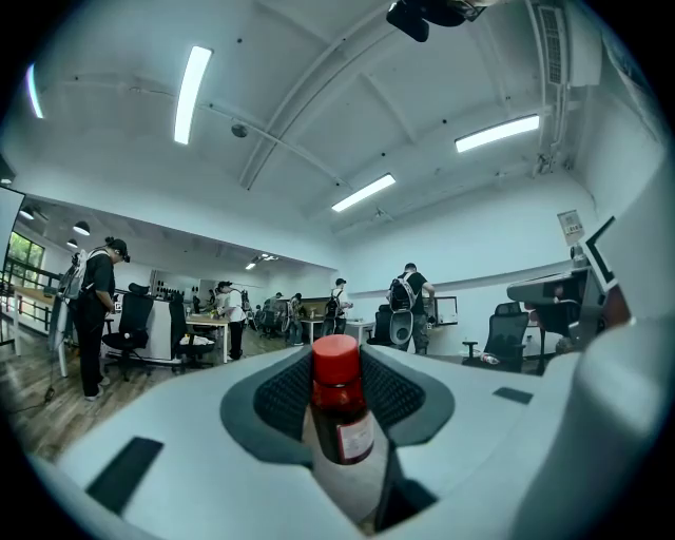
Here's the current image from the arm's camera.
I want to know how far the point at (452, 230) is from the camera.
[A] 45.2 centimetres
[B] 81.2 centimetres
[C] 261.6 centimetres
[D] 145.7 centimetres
[C] 261.6 centimetres
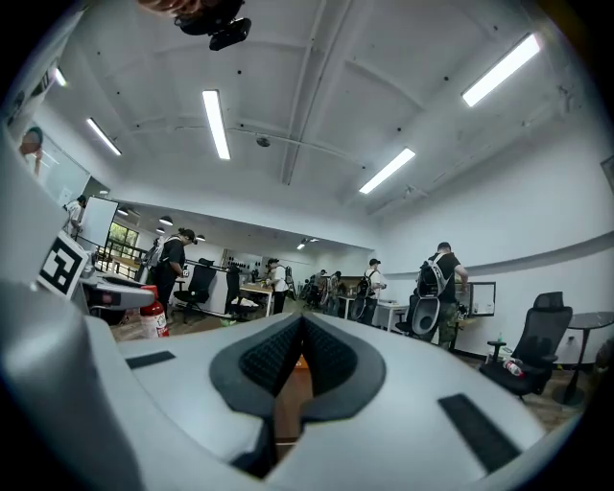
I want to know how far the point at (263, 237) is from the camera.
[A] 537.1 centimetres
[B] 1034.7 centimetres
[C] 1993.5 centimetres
[A] 537.1 centimetres
